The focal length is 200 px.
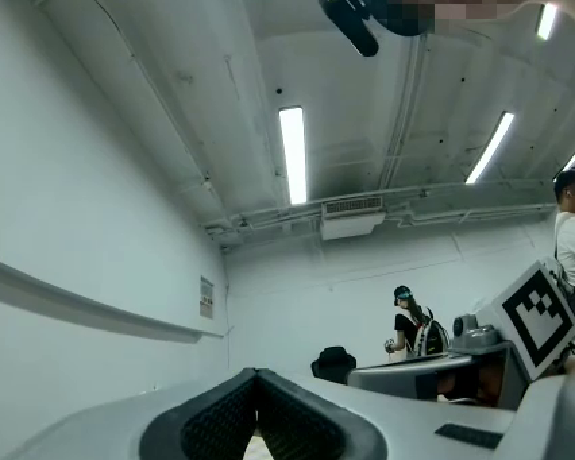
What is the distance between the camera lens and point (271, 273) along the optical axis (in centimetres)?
335.4

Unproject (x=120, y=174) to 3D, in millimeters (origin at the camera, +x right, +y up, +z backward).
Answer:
(-1357, 528, -1377)

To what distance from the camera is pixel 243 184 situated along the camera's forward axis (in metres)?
2.767

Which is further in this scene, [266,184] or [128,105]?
[266,184]

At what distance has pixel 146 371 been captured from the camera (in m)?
1.210

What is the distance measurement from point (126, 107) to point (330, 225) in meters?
2.873

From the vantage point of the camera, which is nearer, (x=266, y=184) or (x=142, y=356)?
(x=142, y=356)

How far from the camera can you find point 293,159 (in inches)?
78.24

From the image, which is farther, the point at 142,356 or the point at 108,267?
the point at 142,356

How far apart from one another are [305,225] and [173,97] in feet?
9.253

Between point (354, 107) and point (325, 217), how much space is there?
4.850ft

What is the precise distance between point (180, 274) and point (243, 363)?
5.720ft

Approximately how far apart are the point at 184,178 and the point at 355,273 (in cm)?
287.6

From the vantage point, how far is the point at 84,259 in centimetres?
88.0

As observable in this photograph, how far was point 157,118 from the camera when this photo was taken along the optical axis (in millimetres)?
1599

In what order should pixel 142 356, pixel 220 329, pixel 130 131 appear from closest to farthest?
1. pixel 142 356
2. pixel 130 131
3. pixel 220 329

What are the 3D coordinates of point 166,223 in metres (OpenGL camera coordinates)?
(-1.273, 0.110, -1.951)

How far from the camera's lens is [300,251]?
3520 mm

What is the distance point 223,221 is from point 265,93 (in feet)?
5.998

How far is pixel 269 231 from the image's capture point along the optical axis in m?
3.748

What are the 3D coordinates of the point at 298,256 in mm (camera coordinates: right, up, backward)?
(200, -455, -3472)

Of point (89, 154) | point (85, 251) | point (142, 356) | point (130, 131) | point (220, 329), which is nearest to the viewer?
point (85, 251)

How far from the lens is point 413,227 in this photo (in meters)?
3.651
